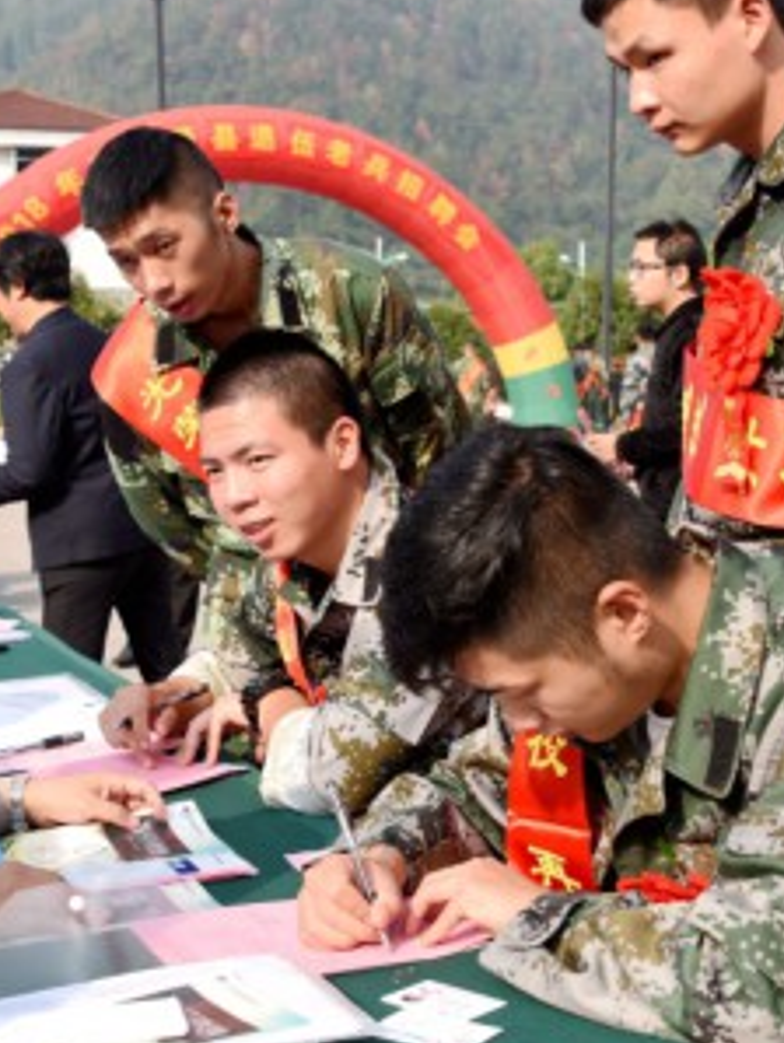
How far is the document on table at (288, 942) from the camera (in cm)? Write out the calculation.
Opposite edges: (133, 924), (472, 949)
True size ≈ 33.5 cm
Size in the image = √((472 − 133)² + (949 − 924)²) = 340 px
Focal length ≈ 1550 px
Depth = focal length × true size / size in the image = 1550 × 33.5 / 340 = 152.7 cm
